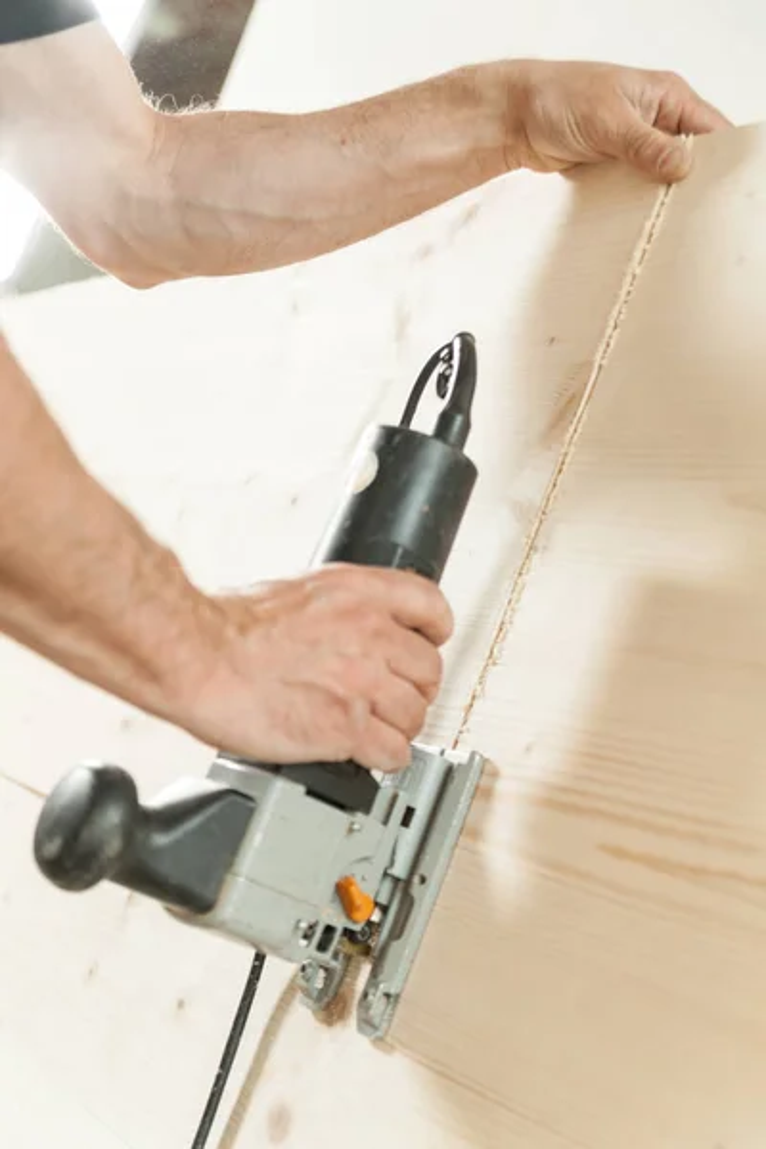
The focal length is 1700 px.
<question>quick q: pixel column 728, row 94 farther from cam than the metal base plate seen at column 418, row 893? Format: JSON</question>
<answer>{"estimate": true}</answer>
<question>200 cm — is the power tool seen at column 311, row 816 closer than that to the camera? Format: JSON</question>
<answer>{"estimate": true}</answer>
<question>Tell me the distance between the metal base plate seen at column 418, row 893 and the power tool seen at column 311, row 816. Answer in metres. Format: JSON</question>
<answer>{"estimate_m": 0.084}</answer>
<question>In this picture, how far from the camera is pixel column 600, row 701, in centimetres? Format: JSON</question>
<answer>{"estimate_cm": 93.1}</answer>
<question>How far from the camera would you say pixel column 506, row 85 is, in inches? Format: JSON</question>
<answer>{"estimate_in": 44.8}</answer>
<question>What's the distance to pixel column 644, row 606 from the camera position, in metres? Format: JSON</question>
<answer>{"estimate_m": 0.936}</answer>
